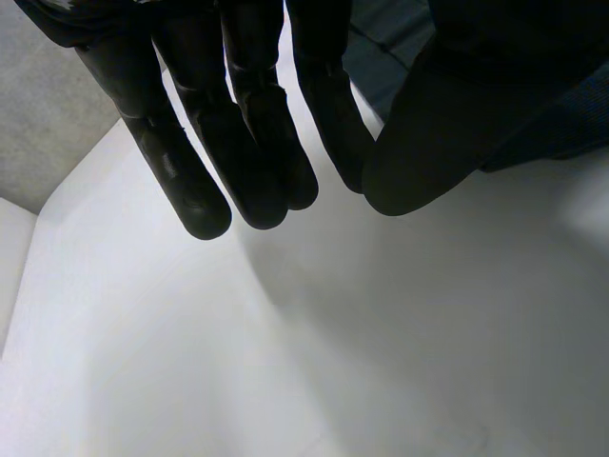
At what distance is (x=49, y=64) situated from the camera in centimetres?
47.4

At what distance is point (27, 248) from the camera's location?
492 mm

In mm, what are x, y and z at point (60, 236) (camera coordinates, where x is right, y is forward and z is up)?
(-284, 429, -6)

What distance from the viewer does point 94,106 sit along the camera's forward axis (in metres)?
0.519

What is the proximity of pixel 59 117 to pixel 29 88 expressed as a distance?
4.6 centimetres

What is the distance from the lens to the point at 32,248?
1.588 feet

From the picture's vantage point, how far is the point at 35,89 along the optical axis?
1.580 feet

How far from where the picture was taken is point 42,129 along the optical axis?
0.508 metres

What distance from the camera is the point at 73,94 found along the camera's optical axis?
0.502 meters

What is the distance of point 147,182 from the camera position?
0.350 m

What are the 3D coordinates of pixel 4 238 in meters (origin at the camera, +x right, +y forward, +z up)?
(-0.388, 0.477, -0.009)

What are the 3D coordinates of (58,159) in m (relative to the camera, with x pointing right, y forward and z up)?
(-0.358, 0.536, 0.105)

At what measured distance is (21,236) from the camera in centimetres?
50.0
